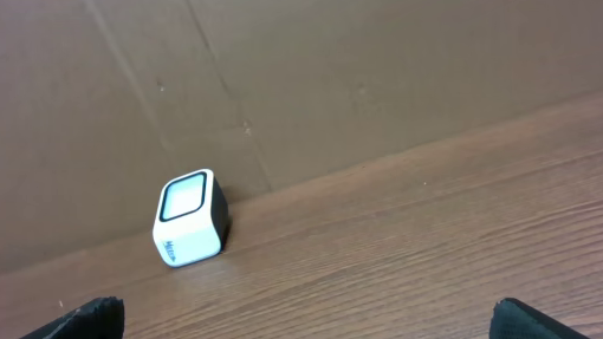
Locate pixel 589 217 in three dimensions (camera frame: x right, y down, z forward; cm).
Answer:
(26.8, 4.5, 35.0)

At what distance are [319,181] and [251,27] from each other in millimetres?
261

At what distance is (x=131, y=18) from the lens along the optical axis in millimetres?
575

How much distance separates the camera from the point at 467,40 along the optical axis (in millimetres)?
555

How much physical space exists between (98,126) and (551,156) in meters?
0.680

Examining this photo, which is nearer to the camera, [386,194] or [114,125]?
[386,194]

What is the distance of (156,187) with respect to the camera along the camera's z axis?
2.280ft

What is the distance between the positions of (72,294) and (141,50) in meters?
0.393

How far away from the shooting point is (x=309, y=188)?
2.068ft

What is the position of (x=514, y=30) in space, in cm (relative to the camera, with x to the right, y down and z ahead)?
(30.4, -19.9, 54.4)

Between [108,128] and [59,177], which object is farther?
[59,177]

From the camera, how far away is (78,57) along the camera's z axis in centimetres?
60.7

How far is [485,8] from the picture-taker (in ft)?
1.760

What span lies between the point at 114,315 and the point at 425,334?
0.273 metres

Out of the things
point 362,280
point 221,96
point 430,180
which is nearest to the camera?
point 362,280

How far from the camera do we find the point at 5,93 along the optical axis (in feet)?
2.109

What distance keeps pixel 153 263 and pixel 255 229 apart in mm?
170

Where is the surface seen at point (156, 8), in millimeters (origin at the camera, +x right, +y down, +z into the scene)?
(-212, -236, 568)

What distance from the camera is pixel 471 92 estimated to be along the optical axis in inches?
22.99

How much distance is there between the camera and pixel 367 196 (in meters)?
0.537

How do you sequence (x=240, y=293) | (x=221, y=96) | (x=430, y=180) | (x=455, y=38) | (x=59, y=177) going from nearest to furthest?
(x=240, y=293) → (x=430, y=180) → (x=455, y=38) → (x=221, y=96) → (x=59, y=177)

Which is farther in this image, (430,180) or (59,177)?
(59,177)

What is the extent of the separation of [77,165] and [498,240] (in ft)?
2.233
